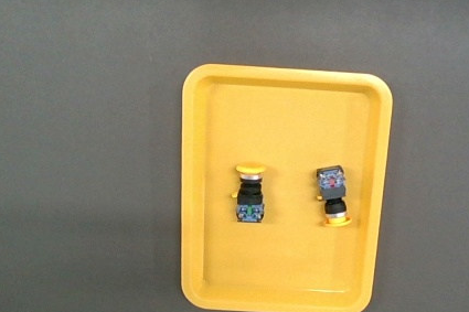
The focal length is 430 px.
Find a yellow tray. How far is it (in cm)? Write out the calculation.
Location: (281, 255)
Opposite edges: (181, 184), (382, 197)
Apparent size = sqrt((382 - 181)^2 + (197 - 184)^2) = 201 px
True size ≈ 26.5 cm
Distance = focal length * true size / apparent size = 430 * 26.5 / 201 = 56.7 cm
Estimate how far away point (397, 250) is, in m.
0.610
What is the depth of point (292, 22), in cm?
54.7
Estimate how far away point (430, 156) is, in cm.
58.1
